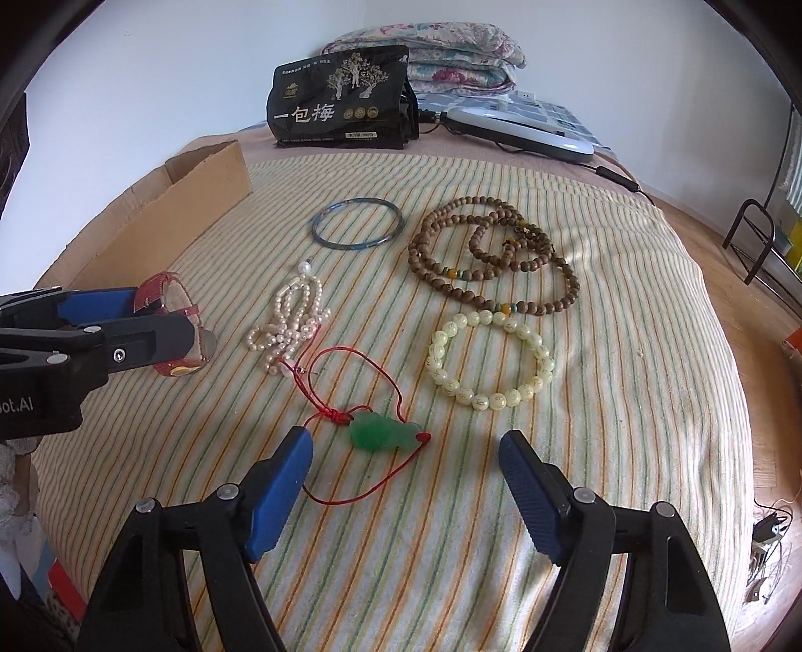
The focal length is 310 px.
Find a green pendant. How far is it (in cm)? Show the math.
Location: (371, 431)
Edges: (348, 427), (416, 439)
Size in pixels = sqrt((416 - 348)^2 + (439 - 427)^2) = 69 px
Actual size: about 3.0 cm
Depth = focal length * actual size / size in pixels = 310 * 3.0 / 69 = 13.5 cm
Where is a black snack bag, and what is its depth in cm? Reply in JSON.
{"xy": [349, 98], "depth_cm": 31.6}
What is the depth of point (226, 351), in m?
0.15
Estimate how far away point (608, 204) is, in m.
0.25
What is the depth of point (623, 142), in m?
1.01
